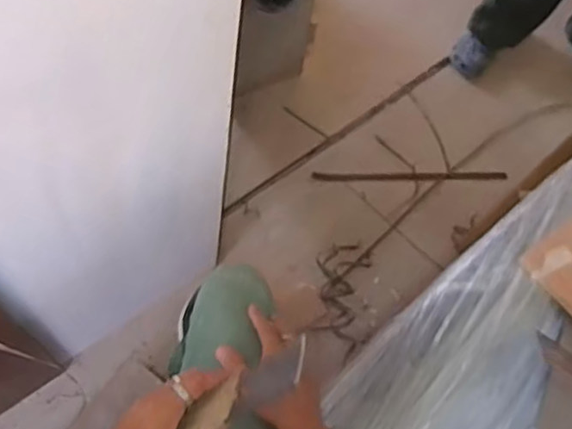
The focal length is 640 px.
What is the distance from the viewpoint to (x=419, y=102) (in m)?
1.884

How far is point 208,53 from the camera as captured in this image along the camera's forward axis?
759 mm

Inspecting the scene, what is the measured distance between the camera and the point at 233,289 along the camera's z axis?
761 millimetres

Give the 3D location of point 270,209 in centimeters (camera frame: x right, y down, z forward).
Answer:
(-5.1, -1.2, 158.5)

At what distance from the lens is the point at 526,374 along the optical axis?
2.735 feet

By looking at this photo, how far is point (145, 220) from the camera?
103.5 centimetres

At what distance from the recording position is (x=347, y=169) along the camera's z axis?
165.6 centimetres

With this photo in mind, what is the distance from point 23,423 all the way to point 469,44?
1519 mm

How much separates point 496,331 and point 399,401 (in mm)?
149

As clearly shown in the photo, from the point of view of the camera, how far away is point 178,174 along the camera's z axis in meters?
0.975

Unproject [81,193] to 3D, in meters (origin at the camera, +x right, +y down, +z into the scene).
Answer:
(-0.290, -0.030, 0.858)

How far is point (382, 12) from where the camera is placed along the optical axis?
2.342 metres

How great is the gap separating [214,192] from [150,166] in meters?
0.246

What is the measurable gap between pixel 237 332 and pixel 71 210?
0.329 metres

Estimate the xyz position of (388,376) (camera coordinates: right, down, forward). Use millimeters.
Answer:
(110, 187, 758)

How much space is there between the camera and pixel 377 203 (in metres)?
1.642
